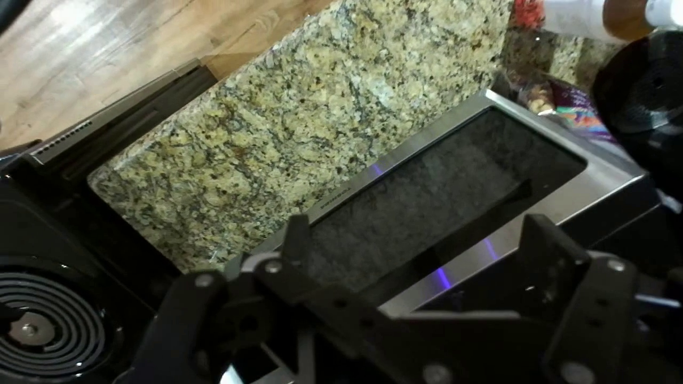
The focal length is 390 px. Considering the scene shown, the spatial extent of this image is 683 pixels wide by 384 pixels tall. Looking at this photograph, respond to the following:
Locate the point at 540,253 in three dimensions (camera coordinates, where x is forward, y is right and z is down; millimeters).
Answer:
(146, 73, 23)

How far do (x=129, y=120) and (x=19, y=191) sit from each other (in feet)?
0.944

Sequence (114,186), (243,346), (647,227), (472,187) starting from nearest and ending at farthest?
(243,346)
(647,227)
(472,187)
(114,186)

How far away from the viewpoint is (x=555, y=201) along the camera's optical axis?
0.271m

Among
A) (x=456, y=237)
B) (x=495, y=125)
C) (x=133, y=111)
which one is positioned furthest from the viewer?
(x=133, y=111)

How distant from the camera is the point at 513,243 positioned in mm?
269

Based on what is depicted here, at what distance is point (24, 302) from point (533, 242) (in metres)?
0.628

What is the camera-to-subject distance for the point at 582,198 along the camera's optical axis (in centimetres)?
25.9

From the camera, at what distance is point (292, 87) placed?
1.603ft

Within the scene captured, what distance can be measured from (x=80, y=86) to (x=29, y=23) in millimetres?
211

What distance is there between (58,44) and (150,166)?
3.396 ft

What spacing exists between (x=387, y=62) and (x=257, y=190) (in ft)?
0.795

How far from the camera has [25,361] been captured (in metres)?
0.562

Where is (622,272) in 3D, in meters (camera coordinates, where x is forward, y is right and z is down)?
(0.113, 0.080, 0.023)

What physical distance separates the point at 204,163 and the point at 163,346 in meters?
0.468

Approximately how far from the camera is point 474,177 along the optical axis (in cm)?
36.5

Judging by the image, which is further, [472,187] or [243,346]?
[472,187]

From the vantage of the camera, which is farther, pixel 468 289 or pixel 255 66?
pixel 255 66

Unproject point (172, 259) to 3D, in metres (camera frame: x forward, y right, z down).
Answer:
(0.585, -0.256, 0.100)

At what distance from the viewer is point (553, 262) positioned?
0.137 m

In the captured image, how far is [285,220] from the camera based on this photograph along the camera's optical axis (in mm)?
572

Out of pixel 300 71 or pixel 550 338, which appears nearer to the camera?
pixel 550 338

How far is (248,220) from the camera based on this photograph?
0.566 m
